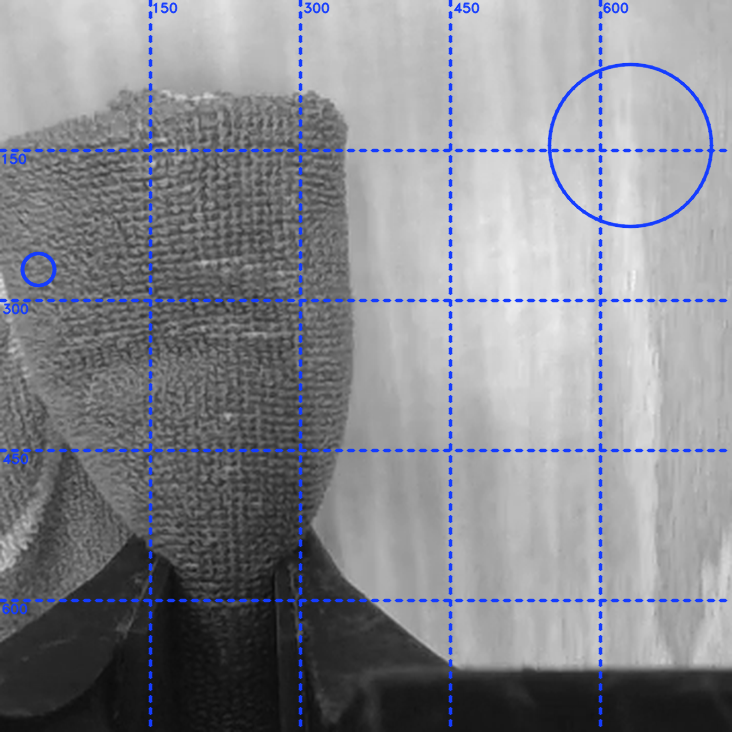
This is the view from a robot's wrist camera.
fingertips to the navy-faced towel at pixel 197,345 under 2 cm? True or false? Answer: False
